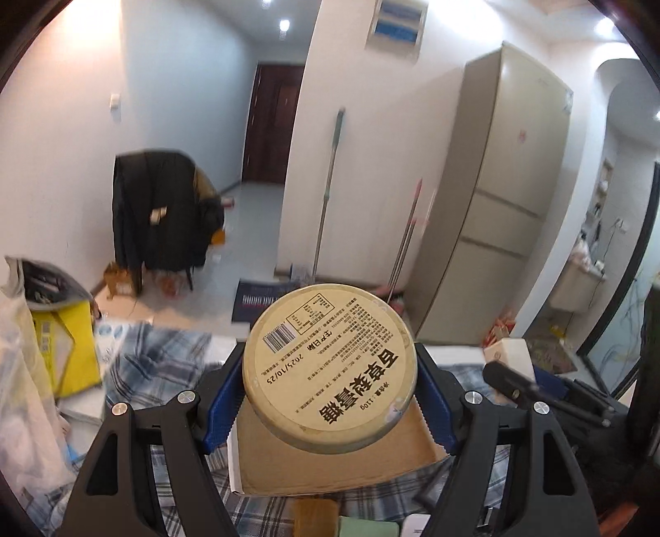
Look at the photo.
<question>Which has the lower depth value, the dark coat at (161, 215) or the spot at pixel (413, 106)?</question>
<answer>The dark coat at (161, 215).</answer>
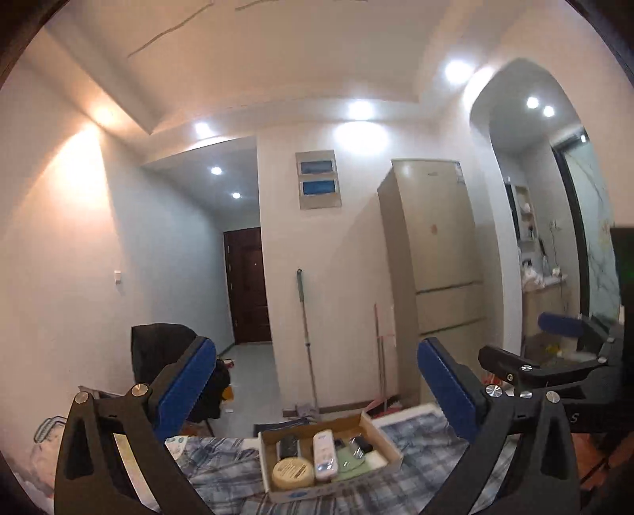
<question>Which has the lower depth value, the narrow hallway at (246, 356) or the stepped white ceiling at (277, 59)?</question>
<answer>The stepped white ceiling.</answer>
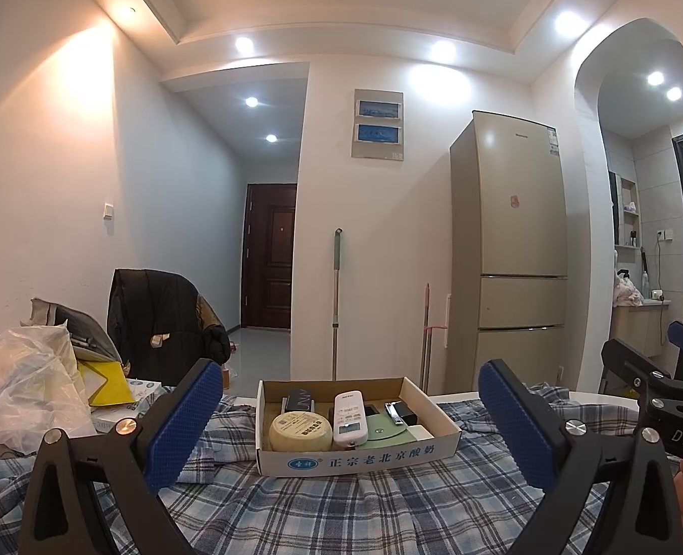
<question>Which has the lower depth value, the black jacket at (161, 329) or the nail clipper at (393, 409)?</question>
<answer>The nail clipper.</answer>
